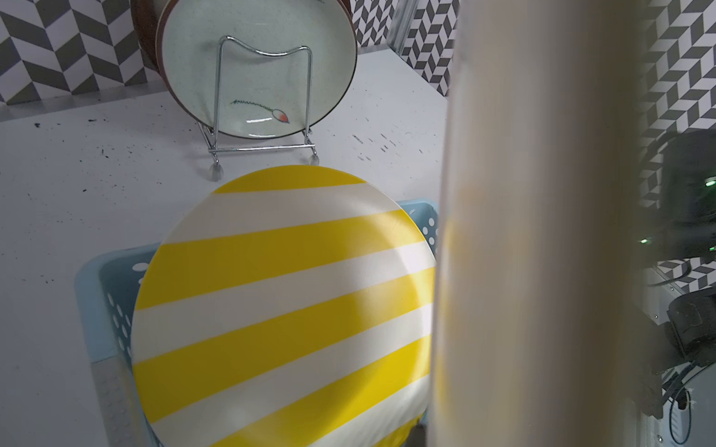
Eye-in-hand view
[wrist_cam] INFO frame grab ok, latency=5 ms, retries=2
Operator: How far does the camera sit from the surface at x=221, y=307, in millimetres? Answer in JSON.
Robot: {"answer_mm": 252}
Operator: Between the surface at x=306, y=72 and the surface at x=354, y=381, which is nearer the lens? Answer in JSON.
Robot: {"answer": "surface at x=354, y=381"}
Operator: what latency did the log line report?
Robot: 5 ms
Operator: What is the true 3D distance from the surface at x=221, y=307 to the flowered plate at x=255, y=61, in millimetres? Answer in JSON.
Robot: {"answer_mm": 230}
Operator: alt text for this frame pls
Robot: A yellow and white striped plate sits in a light blue basket, with a pale decorated plate on a wire stand behind it.
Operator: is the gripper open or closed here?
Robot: Can't tell, no gripper jaws are clearly visible in this view.
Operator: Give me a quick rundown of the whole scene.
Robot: A round plate with yellow and white stripes leans in a light blue perforated basket on a white, speckled surface. Behind it, a pale plate with a dark rim and a small red flower-like motif stands on a metal wire rack against a grey and white patterned backdrop. A blurry beige column blocks much of the right side, with some dark equipment and green lights past it.
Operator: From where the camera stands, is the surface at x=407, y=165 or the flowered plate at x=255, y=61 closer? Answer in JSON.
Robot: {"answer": "flowered plate at x=255, y=61"}
